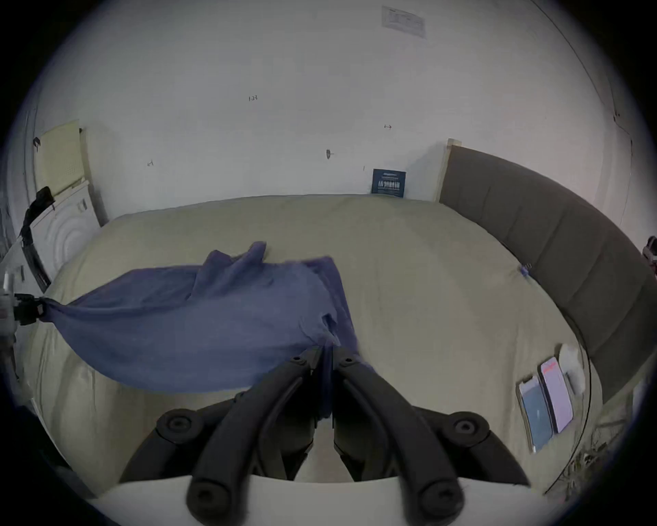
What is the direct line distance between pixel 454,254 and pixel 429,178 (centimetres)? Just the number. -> 64.8
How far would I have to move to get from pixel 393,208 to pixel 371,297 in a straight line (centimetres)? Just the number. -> 48.5
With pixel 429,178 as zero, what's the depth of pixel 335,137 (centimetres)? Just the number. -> -13.2
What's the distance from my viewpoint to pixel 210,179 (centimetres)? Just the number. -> 78.6
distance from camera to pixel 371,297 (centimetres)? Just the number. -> 33.2
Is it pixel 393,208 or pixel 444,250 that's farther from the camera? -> pixel 393,208
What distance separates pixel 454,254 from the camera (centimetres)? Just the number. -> 43.9
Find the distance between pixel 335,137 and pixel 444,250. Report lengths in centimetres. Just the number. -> 66.4
